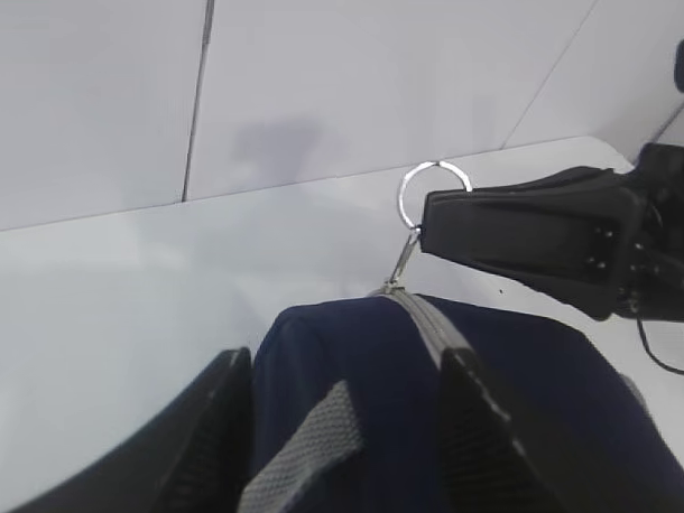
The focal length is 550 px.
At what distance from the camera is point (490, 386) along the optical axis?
0.323 ft

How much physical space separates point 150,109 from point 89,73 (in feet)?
0.160

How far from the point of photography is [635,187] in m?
0.201

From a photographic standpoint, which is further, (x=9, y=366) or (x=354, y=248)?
(x=354, y=248)

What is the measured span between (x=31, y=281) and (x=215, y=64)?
0.193 metres

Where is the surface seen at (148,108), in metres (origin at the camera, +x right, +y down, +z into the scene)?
(-0.135, -0.104, 0.382)

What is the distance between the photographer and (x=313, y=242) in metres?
0.479

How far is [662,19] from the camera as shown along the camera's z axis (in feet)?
2.090

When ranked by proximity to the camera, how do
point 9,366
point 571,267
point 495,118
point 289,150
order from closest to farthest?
point 571,267 → point 9,366 → point 289,150 → point 495,118

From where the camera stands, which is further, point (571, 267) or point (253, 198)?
point (253, 198)

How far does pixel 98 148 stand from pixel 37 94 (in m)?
0.057

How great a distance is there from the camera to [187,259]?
0.424 metres

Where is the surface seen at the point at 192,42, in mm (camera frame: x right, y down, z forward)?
(-99, -142, 362)

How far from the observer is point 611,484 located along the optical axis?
7.2 cm

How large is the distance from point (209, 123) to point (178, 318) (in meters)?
0.150

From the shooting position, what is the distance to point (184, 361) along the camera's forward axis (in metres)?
0.361

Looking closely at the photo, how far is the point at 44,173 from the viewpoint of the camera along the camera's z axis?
0.380m
